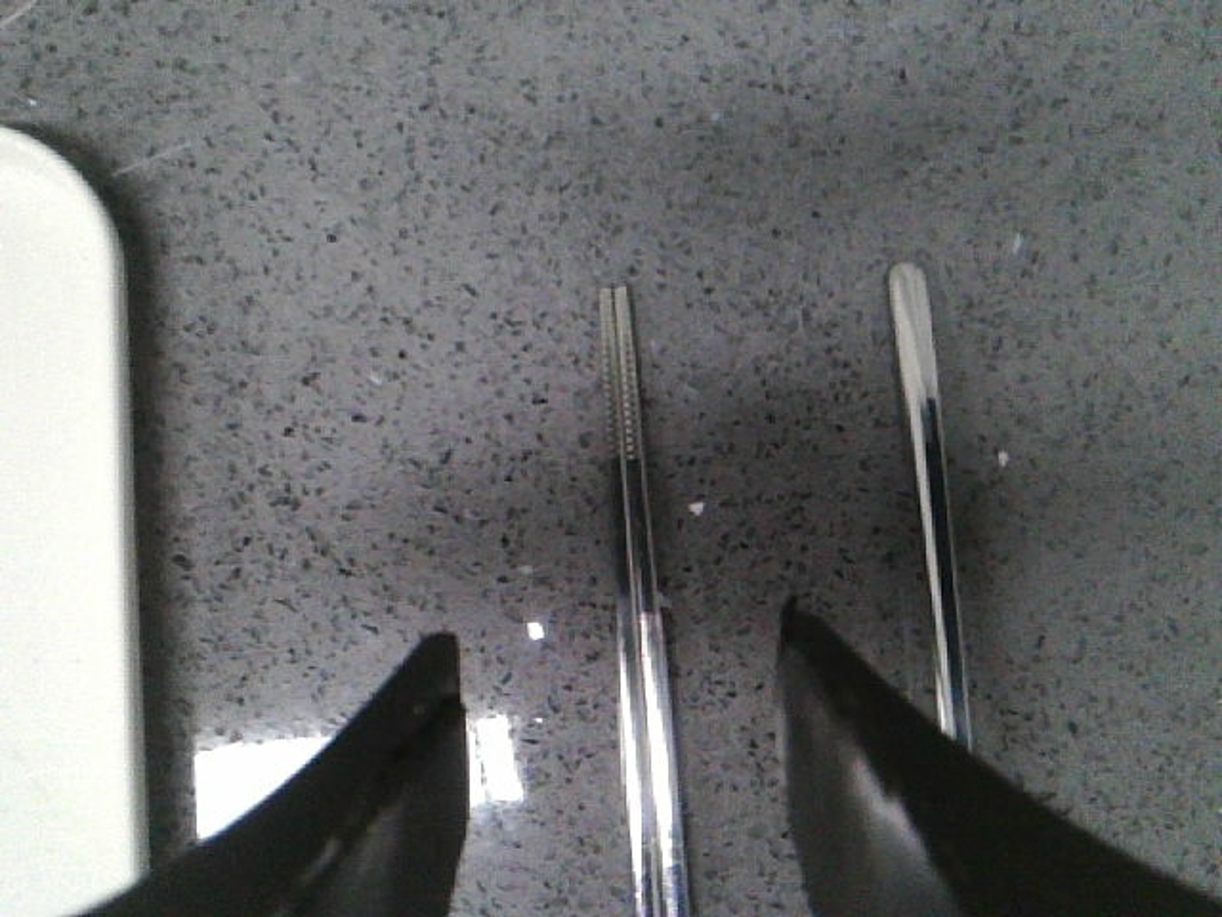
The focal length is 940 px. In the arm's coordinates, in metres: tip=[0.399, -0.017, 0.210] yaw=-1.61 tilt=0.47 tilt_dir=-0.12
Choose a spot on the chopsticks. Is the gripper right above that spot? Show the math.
Chopsticks: pixel (642, 631)
Going straight down, the gripper lands at: (609, 623)
Gap right in the picture ≈ 0.007 m
Gap up in the picture ≈ -0.002 m
Picture right, in the arm's axes = (cos(yaw), sin(yaw)) = (cos(-1.61), sin(-1.61)) = (-0.039, -0.999)
Picture up, in the arm's axes = (-sin(yaw), cos(yaw)) = (0.999, -0.039)
Move = gap right * picture right + gap up * picture up = 0.007 * (-0.039, -0.999) + (-0.002) * (0.999, -0.039) = (-0.002, -0.007) m
Goal = tip + move = (0.399, -0.017) + (-0.002, -0.007) = (0.397, -0.024) m
Length of the move = sqrt((-0.002)^2 + (-0.007)^2) = 0.007 m
Lined up (within 0.02 m)? 0.007 < 0.02, so yes
